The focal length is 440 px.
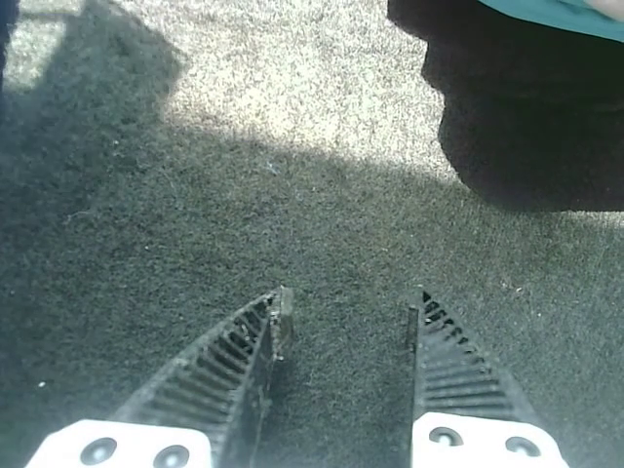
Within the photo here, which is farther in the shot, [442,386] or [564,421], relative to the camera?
[564,421]

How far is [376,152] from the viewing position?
166 mm

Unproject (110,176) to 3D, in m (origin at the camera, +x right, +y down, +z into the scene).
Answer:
(-0.063, -0.016, 0.141)

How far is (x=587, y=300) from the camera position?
0.169 m

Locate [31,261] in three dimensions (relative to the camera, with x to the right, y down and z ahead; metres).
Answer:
(-0.083, 0.010, 0.134)

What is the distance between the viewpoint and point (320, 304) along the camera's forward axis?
0.497 ft

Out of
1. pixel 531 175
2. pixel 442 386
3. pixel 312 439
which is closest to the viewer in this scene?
pixel 442 386

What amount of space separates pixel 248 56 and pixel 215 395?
0.122 m

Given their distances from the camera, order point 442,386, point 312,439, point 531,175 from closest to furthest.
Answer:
1. point 442,386
2. point 312,439
3. point 531,175

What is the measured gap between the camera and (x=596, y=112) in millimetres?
184

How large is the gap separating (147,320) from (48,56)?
9.8 centimetres

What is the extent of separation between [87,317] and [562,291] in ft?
0.544

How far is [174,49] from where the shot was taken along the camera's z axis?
0.160 m

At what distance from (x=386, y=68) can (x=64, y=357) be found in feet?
0.487

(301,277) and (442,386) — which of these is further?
(301,277)

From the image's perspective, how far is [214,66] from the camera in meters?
0.161

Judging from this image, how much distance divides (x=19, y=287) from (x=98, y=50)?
85mm

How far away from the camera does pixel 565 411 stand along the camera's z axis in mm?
160

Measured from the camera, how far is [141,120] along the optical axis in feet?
0.488

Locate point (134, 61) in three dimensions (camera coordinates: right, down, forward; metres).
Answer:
(-0.062, -0.059, 0.158)

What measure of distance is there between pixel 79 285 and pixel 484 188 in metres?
0.145

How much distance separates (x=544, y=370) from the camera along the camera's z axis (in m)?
0.161

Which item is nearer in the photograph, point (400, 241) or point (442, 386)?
point (442, 386)
